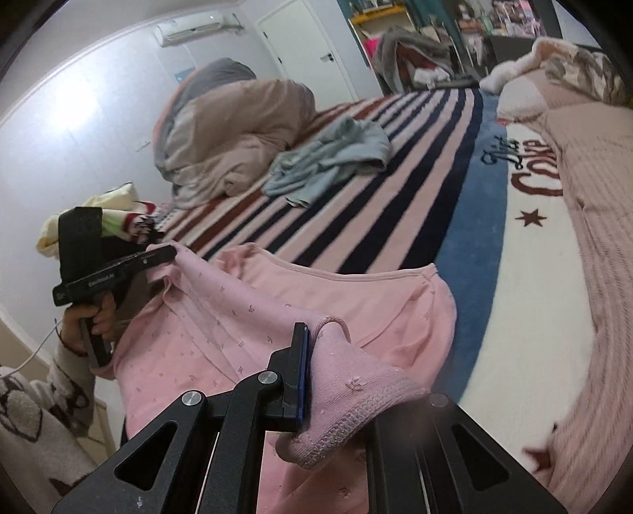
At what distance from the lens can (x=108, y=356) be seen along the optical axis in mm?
244

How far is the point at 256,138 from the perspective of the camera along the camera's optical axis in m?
0.63

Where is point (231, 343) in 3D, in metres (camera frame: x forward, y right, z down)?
(0.201, -0.070, 0.065)

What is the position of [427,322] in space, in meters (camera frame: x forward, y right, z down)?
(0.159, 0.084, 0.038)

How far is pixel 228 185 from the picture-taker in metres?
0.60

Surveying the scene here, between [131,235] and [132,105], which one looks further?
[132,105]

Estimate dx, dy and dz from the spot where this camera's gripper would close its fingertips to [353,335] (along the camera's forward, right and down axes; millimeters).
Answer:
(61, 34, 17)

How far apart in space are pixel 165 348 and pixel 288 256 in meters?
0.20

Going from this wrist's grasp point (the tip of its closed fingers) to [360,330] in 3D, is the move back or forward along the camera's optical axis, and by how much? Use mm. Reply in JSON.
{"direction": "forward", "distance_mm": 63}

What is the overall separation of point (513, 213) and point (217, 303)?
0.33m

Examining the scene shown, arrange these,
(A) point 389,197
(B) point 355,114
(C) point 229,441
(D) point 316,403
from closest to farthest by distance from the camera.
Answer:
1. (C) point 229,441
2. (D) point 316,403
3. (A) point 389,197
4. (B) point 355,114

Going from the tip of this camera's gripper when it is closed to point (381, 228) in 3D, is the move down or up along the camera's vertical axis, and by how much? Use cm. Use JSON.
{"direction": "up", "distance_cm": 8.6}

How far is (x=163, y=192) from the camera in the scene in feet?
6.56

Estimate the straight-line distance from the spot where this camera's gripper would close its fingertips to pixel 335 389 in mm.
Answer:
51

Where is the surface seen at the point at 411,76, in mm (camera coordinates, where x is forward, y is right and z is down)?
(1233, 727, -1386)

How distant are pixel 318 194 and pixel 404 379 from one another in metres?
0.36

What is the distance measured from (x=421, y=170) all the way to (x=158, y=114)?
2.60 metres

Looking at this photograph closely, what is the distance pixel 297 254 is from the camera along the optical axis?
1.019 feet

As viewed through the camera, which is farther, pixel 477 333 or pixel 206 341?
pixel 206 341

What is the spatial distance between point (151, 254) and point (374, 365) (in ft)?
0.88

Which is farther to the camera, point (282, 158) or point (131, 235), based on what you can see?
point (282, 158)

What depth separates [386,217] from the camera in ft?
0.96

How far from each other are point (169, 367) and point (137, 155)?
241.3cm

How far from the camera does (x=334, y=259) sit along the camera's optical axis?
0.27 m

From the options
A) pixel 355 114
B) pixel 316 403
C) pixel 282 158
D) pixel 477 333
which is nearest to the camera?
pixel 316 403

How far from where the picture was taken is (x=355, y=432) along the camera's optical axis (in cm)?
6.5

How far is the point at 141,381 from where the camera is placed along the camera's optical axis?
0.740 feet
